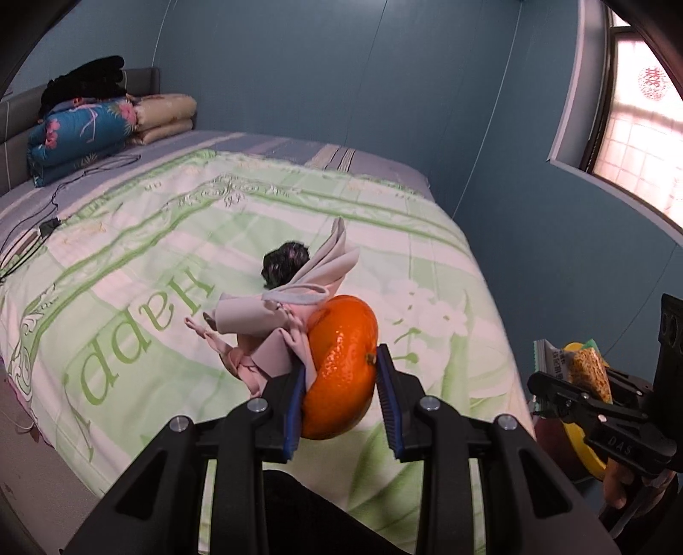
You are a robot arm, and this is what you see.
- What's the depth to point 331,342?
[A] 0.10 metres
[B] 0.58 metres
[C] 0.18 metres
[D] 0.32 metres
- [A]
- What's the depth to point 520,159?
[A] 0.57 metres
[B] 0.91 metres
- [B]
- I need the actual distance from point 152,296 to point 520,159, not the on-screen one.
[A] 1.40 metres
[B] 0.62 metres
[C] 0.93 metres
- [A]
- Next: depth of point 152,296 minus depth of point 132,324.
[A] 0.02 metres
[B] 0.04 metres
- [B]
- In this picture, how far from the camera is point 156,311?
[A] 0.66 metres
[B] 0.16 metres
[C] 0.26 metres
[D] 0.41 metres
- [C]
